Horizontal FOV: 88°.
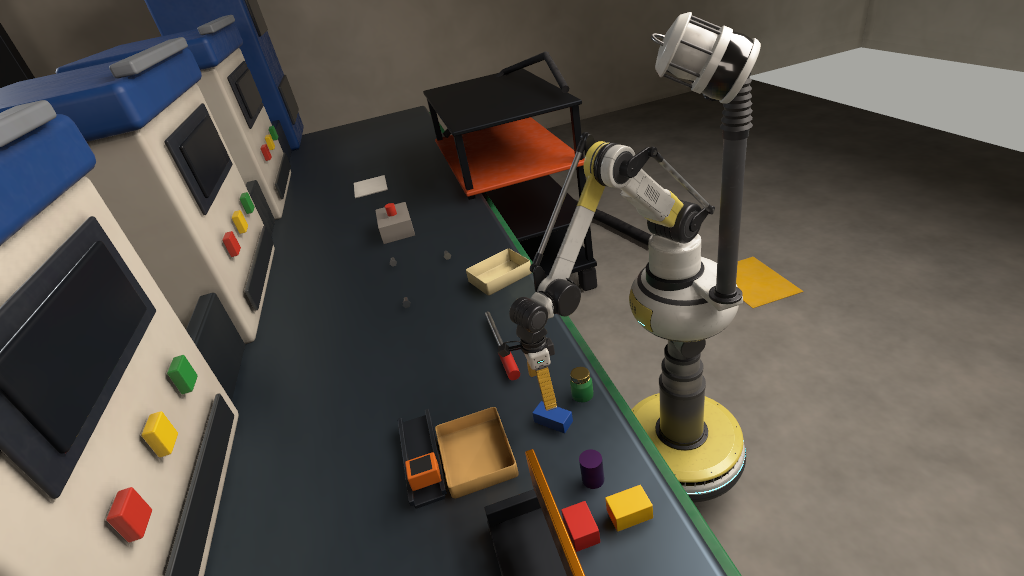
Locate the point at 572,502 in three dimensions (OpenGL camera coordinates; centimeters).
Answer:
(14.6, -51.9, -129.8)

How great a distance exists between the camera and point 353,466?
4.936 ft

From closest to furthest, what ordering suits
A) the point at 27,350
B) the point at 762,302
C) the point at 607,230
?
the point at 27,350
the point at 762,302
the point at 607,230

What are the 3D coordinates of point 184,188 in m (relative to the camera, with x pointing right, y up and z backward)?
(-1.133, 0.344, -1.854)

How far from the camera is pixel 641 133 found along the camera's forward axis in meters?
5.672

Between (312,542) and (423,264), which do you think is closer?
(312,542)

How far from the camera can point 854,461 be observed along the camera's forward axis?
2.158 m

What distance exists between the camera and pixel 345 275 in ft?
8.001

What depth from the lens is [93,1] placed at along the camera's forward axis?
183.14 inches

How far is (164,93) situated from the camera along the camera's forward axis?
1.849 meters

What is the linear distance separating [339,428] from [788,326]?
2364mm

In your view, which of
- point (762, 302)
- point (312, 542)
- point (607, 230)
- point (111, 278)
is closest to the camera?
point (111, 278)

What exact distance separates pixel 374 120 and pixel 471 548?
4.179m

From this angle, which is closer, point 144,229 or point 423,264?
point 144,229

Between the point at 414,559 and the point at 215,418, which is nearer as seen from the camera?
the point at 414,559

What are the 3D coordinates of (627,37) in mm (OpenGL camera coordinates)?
(1307, 2835, -6067)

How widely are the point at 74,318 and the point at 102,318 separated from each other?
8.7cm

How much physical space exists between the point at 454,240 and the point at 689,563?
68.97 inches

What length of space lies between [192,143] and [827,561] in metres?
2.704

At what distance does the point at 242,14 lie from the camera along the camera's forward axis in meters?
3.768

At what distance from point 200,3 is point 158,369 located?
11.155 ft

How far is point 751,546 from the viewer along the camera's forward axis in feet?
6.393

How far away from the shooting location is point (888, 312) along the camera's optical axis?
2.830 m
